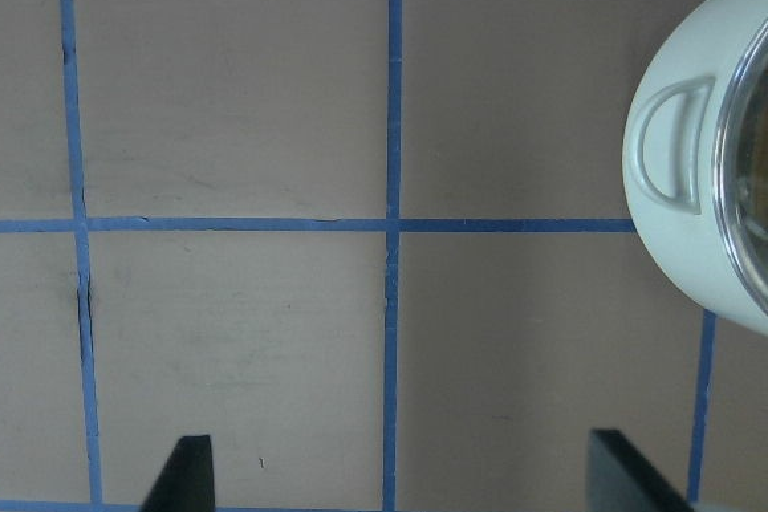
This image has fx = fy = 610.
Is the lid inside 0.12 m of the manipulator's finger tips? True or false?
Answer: False
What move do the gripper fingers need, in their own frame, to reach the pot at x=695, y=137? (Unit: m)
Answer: It needs 0.172 m to the right, 0.087 m up and 0.174 m forward.
